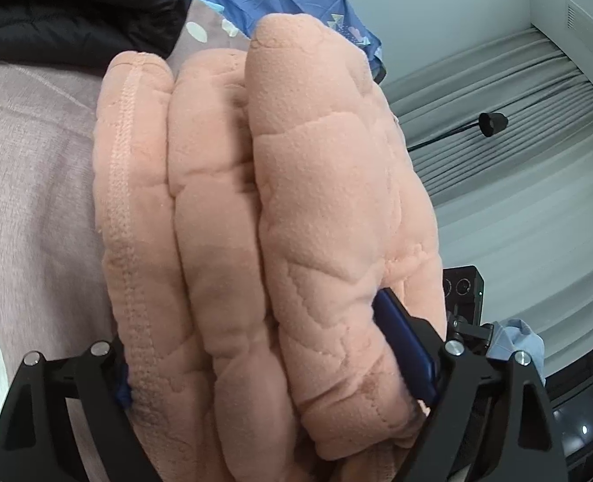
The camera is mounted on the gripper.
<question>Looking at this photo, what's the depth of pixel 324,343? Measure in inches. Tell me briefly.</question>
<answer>It's about 2.6 inches away.</answer>
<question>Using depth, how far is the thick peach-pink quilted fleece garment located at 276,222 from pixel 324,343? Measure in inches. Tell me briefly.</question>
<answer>That's roughly 1.3 inches.</answer>
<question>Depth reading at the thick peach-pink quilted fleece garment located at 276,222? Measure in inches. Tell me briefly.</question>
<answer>Depth: 2.6 inches.</answer>
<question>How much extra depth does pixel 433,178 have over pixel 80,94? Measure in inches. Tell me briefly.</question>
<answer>Around 47.7 inches deeper.</answer>
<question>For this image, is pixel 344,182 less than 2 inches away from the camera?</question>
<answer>No</answer>
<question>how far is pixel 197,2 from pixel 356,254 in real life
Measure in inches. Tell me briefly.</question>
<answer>It's about 31.0 inches.</answer>
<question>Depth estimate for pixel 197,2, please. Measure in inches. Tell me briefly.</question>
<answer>About 18.4 inches from the camera.</answer>
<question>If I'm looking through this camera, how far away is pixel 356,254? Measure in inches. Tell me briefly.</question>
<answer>About 2.6 inches from the camera.</answer>
